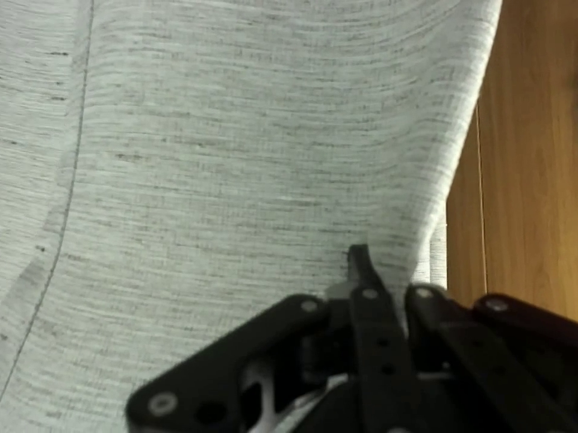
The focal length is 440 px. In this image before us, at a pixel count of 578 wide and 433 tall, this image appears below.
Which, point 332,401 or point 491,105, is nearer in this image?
point 332,401

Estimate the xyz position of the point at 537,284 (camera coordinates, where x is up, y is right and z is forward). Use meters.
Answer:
(-0.194, 0.709, 1.266)

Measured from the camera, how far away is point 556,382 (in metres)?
0.104

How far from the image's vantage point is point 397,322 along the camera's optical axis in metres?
0.106

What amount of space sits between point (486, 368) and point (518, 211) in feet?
4.505

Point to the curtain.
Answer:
(237, 157)

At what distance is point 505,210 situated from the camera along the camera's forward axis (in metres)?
1.345

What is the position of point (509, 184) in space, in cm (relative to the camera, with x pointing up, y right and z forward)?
(9.5, 66.0, 133.0)

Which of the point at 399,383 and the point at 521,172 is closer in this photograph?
the point at 399,383

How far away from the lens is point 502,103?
1.340m

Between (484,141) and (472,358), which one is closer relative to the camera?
(472,358)

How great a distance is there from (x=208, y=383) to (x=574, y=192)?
1.327 meters

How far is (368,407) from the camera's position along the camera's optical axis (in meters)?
0.077

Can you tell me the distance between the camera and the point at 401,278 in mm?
143

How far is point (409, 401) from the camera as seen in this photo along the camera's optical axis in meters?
0.078

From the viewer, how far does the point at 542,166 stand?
1240 mm

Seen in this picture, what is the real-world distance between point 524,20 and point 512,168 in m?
0.423

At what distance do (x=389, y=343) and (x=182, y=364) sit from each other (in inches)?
1.80
